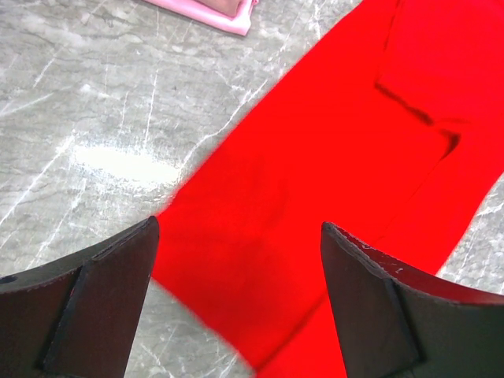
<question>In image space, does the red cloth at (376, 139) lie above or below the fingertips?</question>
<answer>The red cloth at (376, 139) appears above the fingertips in the image.</answer>
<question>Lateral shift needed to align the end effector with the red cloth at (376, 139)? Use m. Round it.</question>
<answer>It's 0.15 m to the right.</answer>
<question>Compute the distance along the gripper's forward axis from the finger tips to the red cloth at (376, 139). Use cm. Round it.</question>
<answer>19 cm ahead.</answer>
